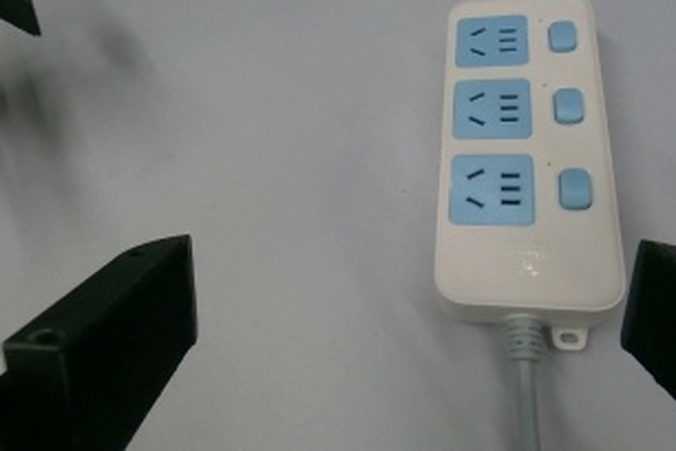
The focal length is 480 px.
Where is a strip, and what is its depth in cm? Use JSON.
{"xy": [526, 153], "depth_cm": 20.4}
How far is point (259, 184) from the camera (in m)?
0.264
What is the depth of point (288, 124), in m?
0.278
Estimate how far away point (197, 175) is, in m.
0.276
